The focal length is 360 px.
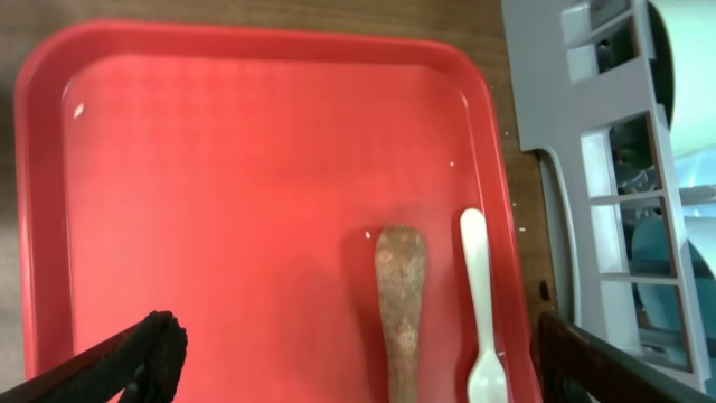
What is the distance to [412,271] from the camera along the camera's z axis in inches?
8.81

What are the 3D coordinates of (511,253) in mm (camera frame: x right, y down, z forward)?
(115, 38, 272)

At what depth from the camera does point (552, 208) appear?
0.300 m

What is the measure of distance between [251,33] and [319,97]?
58mm

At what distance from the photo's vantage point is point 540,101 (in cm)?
28.4

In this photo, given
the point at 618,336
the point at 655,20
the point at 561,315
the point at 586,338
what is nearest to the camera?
the point at 586,338

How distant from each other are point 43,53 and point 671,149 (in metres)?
0.359

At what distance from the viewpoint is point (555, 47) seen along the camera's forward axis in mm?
269

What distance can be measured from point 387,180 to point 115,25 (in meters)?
0.188

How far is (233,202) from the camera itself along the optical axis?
225mm

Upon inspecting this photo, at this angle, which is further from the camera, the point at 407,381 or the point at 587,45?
the point at 587,45

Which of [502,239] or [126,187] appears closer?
[126,187]

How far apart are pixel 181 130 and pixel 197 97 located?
23 millimetres

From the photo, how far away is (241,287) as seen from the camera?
0.722 ft

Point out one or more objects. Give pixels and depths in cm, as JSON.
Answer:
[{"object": "stick", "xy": [401, 308], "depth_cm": 22.6}]

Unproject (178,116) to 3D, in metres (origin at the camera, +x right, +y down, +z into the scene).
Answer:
(-0.110, -0.052, 0.221)

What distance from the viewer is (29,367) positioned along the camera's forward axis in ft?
0.569

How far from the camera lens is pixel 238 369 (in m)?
0.214
